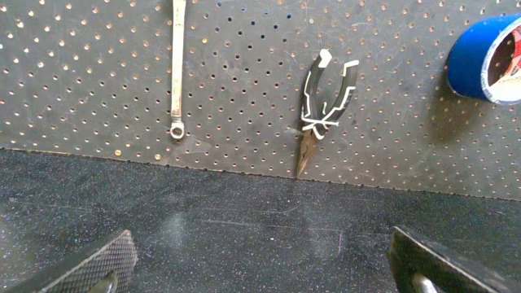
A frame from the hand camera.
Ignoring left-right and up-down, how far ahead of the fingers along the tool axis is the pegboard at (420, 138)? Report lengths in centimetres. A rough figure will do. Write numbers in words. Twenty-eight centimetres
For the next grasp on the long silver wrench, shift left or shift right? Left
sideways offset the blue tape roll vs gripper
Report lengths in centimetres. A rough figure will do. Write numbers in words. Twenty-three centimetres right
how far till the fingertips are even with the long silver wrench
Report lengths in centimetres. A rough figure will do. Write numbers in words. Twenty-four centimetres
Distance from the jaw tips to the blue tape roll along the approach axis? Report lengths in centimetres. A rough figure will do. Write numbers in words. Twenty-six centimetres
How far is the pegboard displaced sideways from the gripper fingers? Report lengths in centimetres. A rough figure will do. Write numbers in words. Twenty-one centimetres right
